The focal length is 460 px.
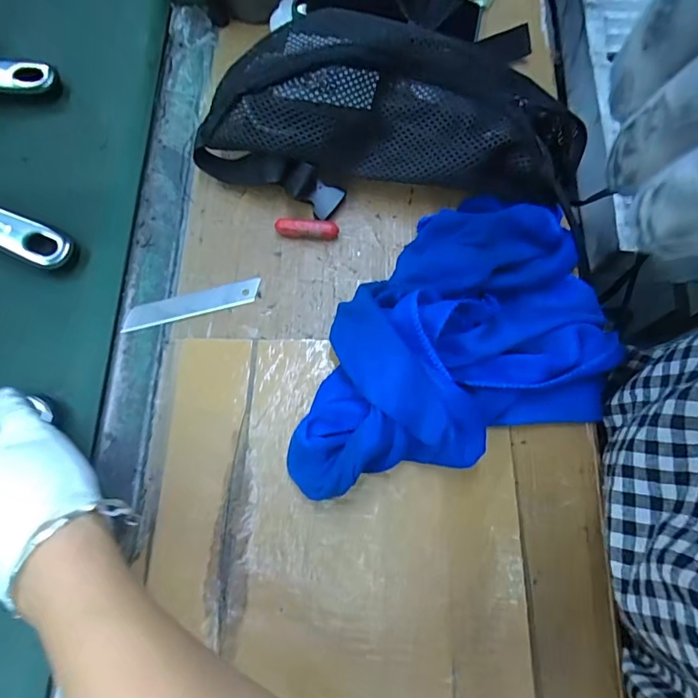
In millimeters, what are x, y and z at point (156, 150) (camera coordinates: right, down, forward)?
(-165, -171, 398)

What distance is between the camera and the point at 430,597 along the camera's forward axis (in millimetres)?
298

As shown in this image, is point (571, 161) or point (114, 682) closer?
point (114, 682)

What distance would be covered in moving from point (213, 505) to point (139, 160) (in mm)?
289

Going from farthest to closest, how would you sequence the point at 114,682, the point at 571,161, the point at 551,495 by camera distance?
the point at 571,161, the point at 551,495, the point at 114,682

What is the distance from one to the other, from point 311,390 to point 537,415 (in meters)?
0.16

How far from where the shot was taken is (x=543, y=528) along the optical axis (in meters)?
0.31

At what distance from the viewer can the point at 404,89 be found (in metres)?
0.34

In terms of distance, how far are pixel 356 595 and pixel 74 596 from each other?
0.16 m

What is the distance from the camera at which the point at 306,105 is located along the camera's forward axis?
0.33 meters

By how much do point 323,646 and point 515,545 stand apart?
0.456 feet

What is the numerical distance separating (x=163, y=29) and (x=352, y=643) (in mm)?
527

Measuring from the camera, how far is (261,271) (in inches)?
14.48

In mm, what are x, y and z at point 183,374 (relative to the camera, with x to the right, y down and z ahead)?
(-121, 18, 340)

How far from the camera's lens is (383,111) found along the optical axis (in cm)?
34.8

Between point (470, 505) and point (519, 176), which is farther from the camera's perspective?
point (519, 176)

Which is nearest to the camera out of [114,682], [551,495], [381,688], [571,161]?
[114,682]

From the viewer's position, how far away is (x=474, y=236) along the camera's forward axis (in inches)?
13.75

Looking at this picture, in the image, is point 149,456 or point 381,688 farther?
point 149,456

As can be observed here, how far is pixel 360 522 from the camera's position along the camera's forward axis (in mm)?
310

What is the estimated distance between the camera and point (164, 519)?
0.997 ft

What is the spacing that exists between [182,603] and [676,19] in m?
0.35

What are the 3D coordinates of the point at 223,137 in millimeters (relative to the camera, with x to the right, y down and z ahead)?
(-94, -158, 348)
